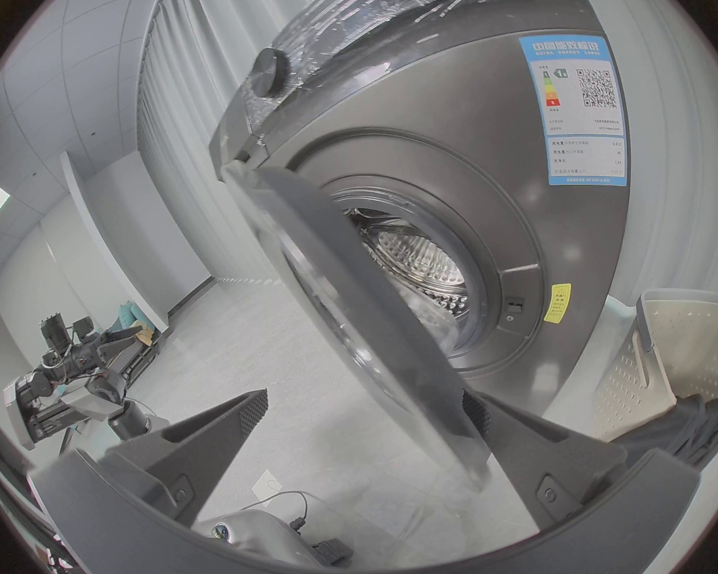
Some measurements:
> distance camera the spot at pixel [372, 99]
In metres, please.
0.148 m
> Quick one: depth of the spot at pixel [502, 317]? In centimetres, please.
22.9 cm
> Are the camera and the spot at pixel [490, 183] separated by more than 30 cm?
No
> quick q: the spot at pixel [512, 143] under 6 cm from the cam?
No
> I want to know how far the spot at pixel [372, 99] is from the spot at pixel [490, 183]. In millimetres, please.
127 mm
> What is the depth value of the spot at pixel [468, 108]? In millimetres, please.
117 mm
